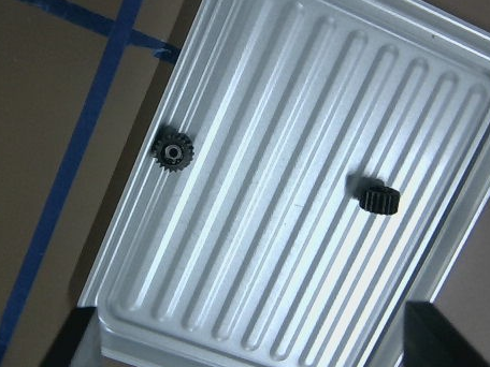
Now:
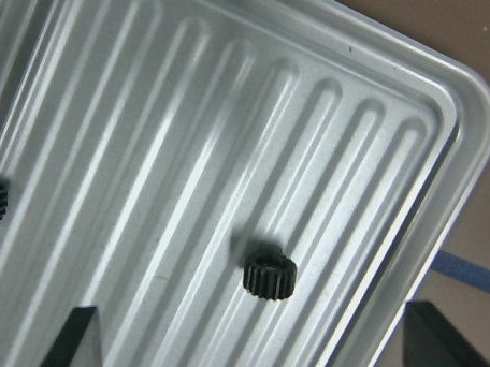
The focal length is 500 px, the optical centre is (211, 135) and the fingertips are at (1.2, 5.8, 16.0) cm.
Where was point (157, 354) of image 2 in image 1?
[293, 262]
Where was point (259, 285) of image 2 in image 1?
[375, 204]
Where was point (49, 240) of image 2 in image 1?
[220, 179]
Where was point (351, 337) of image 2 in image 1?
[434, 247]
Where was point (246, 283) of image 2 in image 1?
[364, 204]
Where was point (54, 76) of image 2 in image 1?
[228, 61]
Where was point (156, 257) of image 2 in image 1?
[294, 190]
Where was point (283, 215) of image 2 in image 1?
[386, 157]
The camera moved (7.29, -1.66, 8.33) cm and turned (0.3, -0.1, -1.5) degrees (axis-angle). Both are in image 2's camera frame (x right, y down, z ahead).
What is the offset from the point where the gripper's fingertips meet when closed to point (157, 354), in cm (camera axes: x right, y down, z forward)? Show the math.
Same point in image 1: (293, 262)
Lens distortion: small
Without the rotation = (293, 262) rotated by (-0.3, 0.1, 1.5) degrees = (291, 267)
Parallax in x = 291 - 157 = 134 px
Pixels from centre = 291 - 211 = 80 px
Depth = (focal length · move right - pixels from centre · move ahead) / parallax = (500 · 7.29 - 80 · 8.33) / 134 = (3645 - 666.4) / 134 = 2978.6 / 134 = 22.2 cm
Right of the camera = (x - centre x) · depth / focal length = (157 - 211) · 22.2 / 500 = -2.4 cm
Down from the camera = (y - centre y) · depth / focal length = (354 - 135) · 22.2 / 500 = 9.7 cm
From the fingertips = (right, down, depth) - fingertips = (-2.4, 9.7, 22.2) - (1.2, 5.8, 16.0) = (-3.6, 3.9, 6.2) cm
Would the fingertips close on that exact spot? no
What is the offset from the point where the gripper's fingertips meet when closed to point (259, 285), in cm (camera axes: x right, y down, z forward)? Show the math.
Same point in image 1: (375, 204)
Lens distortion: small
Without the rotation = (375, 204) rotated by (-0.3, 0.1, 1.5) degrees = (374, 211)
Parallax in x = 374 - 259 = 115 px
Pixels from centre = 374 - 211 = 163 px
Depth = (focal length · move right - pixels from centre · move ahead) / parallax = (500 · 7.29 - 163 · 8.33) / 115 = (3645 - 1357.79) / 115 = 2287.21 / 115 = 19.9 cm
Right of the camera = (x - centre x) · depth / focal length = (259 - 211) · 19.9 / 500 = 1.9 cm
Down from the camera = (y - centre y) · depth / focal length = (285 - 135) · 19.9 / 500 = 6.0 cm
From the fingertips = (right, down, depth) - fingertips = (1.9, 6.0, 19.9) - (1.2, 5.8, 16.0) = (0.7, 0.2, 3.9) cm
Would the fingertips close on that exact spot? no
